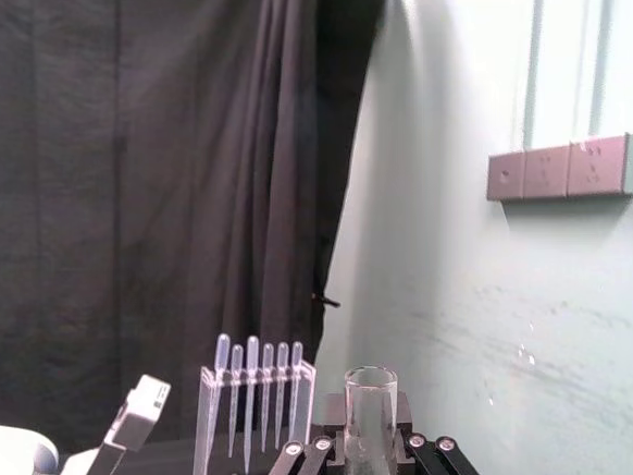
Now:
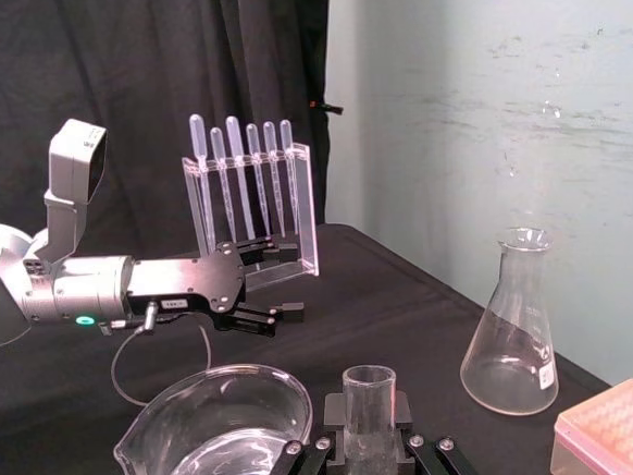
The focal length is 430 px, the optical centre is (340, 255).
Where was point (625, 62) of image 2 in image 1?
[586, 334]
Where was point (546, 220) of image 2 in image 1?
[523, 455]
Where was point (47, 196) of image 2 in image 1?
[106, 441]
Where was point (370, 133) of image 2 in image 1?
[361, 328]
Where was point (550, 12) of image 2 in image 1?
[525, 277]
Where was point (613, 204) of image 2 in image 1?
[585, 455]
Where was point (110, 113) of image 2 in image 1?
[129, 280]
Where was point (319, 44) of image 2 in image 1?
[327, 248]
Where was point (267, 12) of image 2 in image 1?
[291, 230]
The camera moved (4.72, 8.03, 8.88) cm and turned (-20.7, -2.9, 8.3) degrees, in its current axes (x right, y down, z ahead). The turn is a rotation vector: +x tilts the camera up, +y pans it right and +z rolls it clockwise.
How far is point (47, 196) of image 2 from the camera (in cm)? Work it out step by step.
Match in image 1: (106, 441)
Lens distortion: small
Without the rotation = (106, 441) rotated by (20.7, 2.9, -8.3) degrees = (168, 299)
Shift in x = 168 − 47 = 121 px
Pixels from centre = 168 − 340 = -172 px
Depth = (focal length × move right − pixels from centre × move ahead) ÷ shift = (430 × 4.72 − (-172) × 8.88) ÷ 121 = (2029.6 − (-1527.36)) ÷ 121 = 3556.96 ÷ 121 = 29.4 cm
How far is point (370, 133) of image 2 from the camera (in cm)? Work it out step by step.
Match in image 1: (361, 328)
Lens distortion: small
Without the rotation = (361, 328) rotated by (20.7, 2.9, -8.3) degrees = (382, 166)
Shift in y = 166 − 133 = 33 px
Pixels from centre = 166 − 255 = -89 px
Depth = (focal length × move down − pixels from centre × move ahead) ÷ shift = (430 × 8.03 − (-89) × 8.88) ÷ 33 = (3452.9 − (-790.32)) ÷ 33 = 4243.22 ÷ 33 = 128.6 cm
